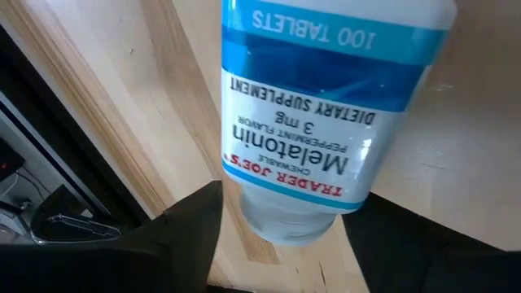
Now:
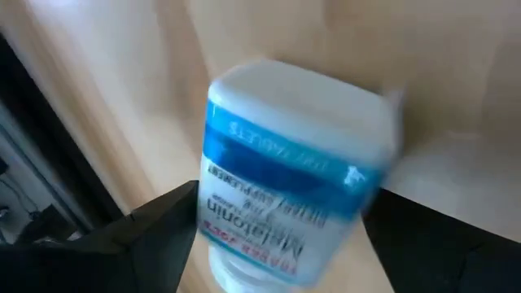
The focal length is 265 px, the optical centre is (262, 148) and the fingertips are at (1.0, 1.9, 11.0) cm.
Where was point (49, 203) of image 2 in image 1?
[60, 184]
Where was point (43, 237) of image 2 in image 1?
[56, 214]
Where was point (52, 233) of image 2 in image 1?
[65, 212]
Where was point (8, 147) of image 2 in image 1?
[21, 136]
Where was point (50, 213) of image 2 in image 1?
[61, 192]
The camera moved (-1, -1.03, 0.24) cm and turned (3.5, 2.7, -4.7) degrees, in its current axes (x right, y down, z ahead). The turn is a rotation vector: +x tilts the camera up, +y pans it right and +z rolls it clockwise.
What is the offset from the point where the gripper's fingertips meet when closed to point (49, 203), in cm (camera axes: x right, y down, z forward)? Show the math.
Match in image 1: (60, 184)
Lens distortion: small
With the camera's turn undone = (60, 184) rotated by (-3.5, -2.7, 4.7) degrees = (35, 184)
Shift in y = 184 - 203 = -19 px
Pixels from centre = 184 - 148 = 36 px
Depth = (focal length * move down - pixels from centre * move ahead) / shift = (265 * (-1.03) - 36 * 0.24) / (-19) = (-272.95 - 8.64) / (-19) = -281.59 / (-19) = 14.8 cm
Right of the camera ~ -12.1 cm
Down from the camera ~ 3.1 cm
Offset = (right, down, depth) - fingertips = (-12.1, 3.1, 14.8) - (1.0, 1.9, 11.0) = (-13.1, 1.2, 3.8) cm
Would the fingertips close on that exact spot? no
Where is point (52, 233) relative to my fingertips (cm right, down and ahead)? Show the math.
Match in image 1: (65, 212)
Lens distortion: small, but the parallax is too slight for a reliable depth
Depth by eye ~ 16.7 cm
Right of the camera ~ -13.4 cm
Down from the camera ~ 5.5 cm
Offset = (right, down, depth) - fingertips = (-13.4, 5.5, 16.7) - (1.0, 1.9, 11.0) = (-14.4, 3.6, 5.7) cm
Would the fingertips close on that exact spot? no
